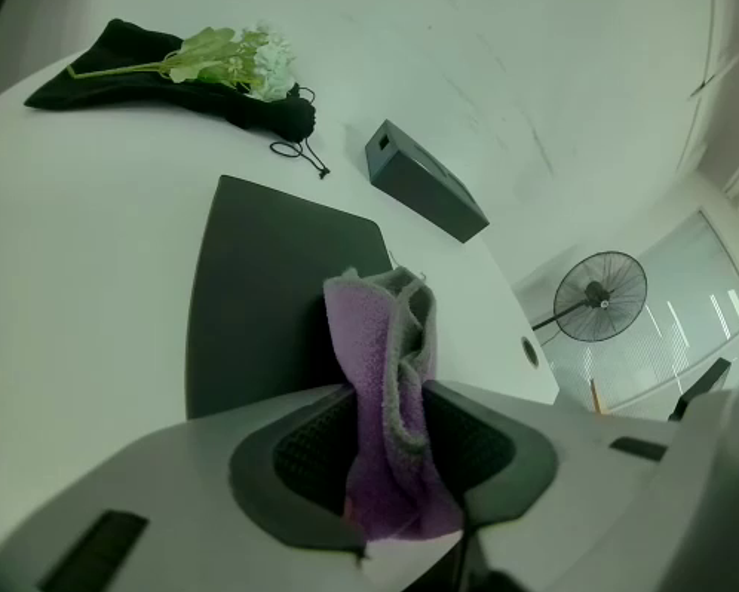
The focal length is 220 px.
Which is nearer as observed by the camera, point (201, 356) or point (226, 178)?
point (201, 356)

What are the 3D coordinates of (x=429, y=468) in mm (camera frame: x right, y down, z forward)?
(24, 75, 82)

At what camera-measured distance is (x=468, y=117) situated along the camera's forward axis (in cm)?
39.8

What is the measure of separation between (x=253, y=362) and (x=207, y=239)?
7.6 cm

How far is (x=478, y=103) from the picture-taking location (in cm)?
36.5

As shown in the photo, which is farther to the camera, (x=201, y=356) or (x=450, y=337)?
(x=450, y=337)

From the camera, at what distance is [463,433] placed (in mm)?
69

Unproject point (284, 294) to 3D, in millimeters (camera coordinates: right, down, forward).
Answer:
(-51, 0, 130)

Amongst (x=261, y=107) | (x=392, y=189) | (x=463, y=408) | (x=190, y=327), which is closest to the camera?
(x=463, y=408)

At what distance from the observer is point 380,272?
0.624 ft

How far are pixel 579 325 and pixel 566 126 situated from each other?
1.693m

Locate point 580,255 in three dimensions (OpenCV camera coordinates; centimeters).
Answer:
(191.3, -32.7, 151.6)

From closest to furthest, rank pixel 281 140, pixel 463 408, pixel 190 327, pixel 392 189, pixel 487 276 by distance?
pixel 463 408 → pixel 190 327 → pixel 281 140 → pixel 392 189 → pixel 487 276

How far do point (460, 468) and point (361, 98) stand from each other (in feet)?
1.696

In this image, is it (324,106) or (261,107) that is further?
(324,106)

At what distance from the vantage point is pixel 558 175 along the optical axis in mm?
611

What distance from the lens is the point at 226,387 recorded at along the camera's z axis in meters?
0.090

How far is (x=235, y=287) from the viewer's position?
0.114m

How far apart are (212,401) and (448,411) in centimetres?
9.8

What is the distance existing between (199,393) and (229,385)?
14 millimetres

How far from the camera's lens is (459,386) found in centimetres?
9.0

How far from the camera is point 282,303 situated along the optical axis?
0.127m

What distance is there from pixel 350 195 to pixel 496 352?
0.289 metres
